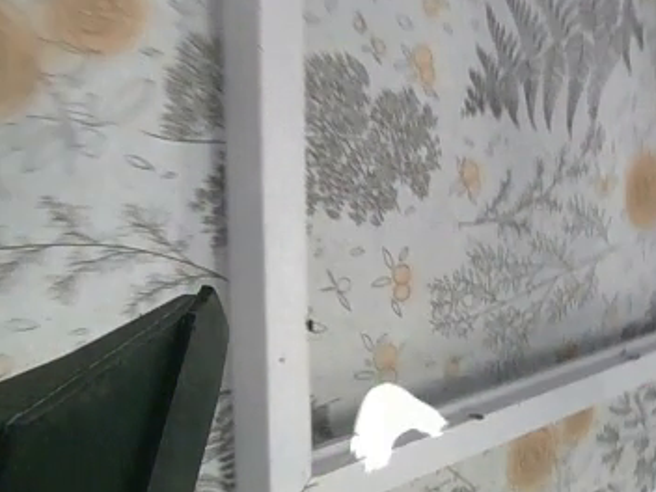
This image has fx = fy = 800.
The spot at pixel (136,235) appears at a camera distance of 28 centimeters.
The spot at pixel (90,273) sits 28 centimeters from the camera.
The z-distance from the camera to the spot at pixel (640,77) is 45 centimeters.
